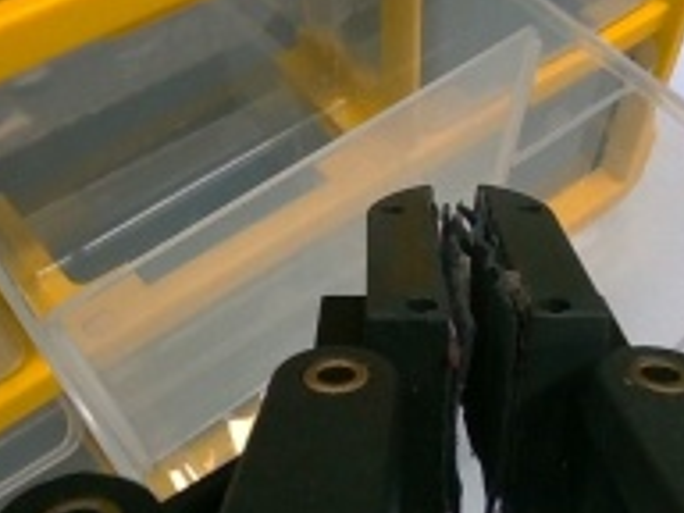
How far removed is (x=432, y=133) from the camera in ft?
0.554

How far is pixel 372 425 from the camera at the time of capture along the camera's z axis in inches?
2.64

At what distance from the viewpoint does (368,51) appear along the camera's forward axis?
0.735 ft

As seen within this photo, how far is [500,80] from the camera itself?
16.7 centimetres

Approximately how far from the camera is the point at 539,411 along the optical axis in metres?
0.081

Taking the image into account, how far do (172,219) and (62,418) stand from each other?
6.2 centimetres

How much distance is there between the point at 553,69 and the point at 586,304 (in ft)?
0.324

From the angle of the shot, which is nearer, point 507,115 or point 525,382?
point 525,382

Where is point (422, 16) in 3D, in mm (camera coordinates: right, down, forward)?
(21, -62, 198)

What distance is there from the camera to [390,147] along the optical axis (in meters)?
0.164

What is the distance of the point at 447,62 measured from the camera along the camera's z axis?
0.661 ft

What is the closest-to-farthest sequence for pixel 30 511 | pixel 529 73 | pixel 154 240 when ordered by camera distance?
1. pixel 30 511
2. pixel 529 73
3. pixel 154 240

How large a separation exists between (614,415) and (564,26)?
0.109 metres

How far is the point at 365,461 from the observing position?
0.063 m

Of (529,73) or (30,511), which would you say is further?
(529,73)

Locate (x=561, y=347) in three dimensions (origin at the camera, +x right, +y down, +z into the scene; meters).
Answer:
(0.023, 0.009, 0.079)

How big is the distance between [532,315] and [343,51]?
169 millimetres

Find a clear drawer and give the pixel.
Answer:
(340,183)
